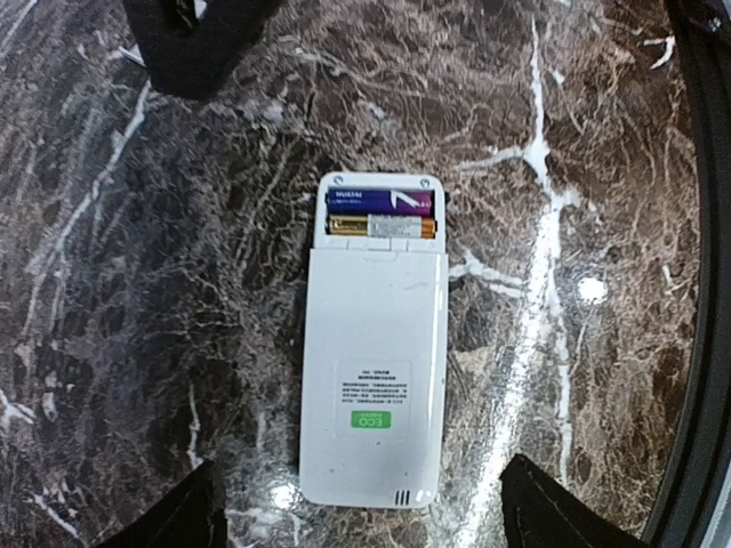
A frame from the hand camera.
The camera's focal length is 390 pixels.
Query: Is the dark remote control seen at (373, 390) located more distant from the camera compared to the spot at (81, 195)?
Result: I can't find the dark remote control in this picture.
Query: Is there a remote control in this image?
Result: Yep
